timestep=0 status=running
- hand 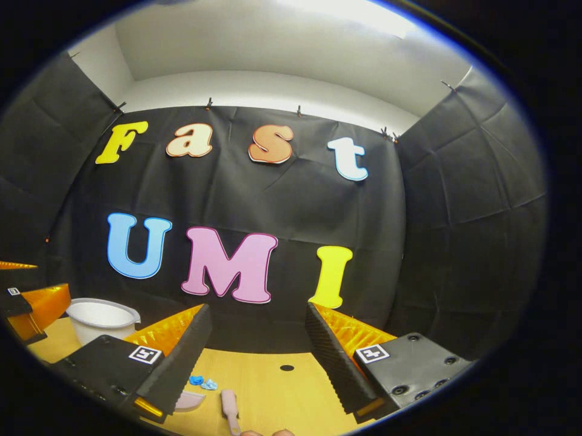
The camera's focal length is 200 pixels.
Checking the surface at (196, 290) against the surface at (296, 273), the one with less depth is the surface at (196, 290).
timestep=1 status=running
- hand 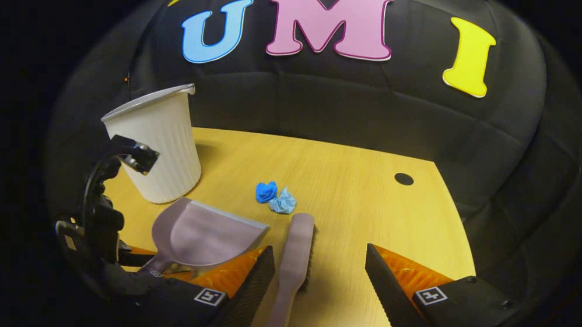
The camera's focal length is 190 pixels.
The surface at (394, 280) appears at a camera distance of 76 millimeters.
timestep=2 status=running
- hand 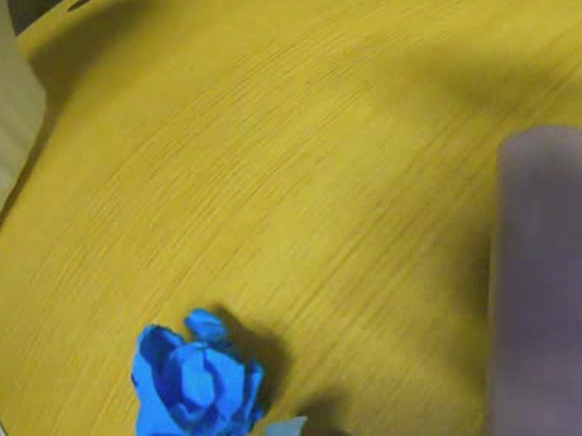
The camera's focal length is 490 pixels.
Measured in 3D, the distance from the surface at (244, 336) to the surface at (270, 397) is 30 millimeters.
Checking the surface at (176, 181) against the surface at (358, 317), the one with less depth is the surface at (358, 317).
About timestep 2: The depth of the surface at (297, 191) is 220 millimeters.
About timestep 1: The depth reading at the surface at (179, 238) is 261 millimeters.
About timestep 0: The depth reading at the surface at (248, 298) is 669 millimeters.
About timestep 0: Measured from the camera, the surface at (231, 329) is 628 millimeters away.
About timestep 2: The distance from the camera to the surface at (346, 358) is 173 millimeters.
